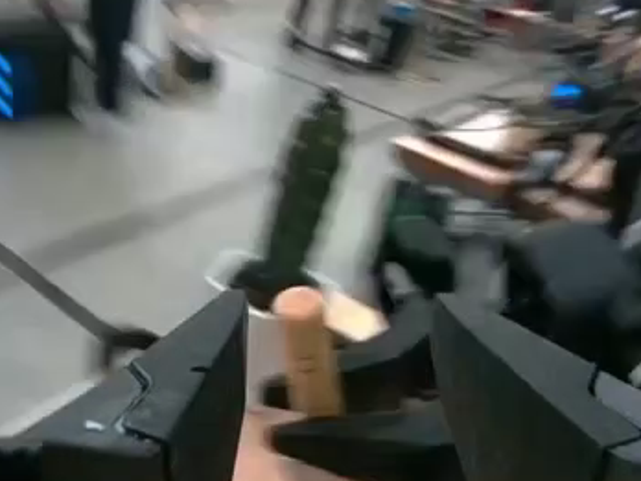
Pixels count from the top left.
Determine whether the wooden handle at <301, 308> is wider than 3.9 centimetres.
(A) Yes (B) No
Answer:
B
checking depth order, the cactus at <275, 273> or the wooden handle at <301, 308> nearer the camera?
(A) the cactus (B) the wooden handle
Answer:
B
